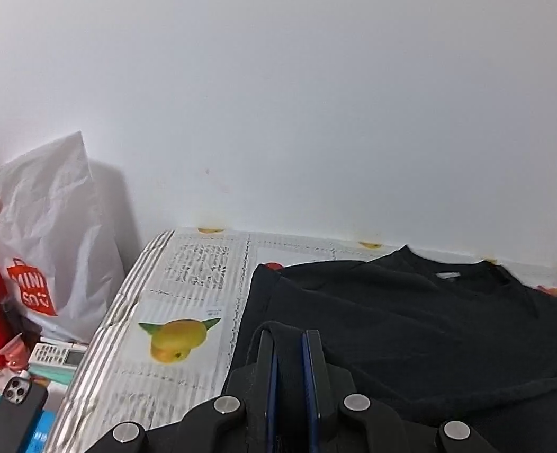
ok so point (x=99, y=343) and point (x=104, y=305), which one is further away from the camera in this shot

point (x=104, y=305)

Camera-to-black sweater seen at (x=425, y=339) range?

30.2 centimeters

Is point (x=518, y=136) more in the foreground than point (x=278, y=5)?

nope

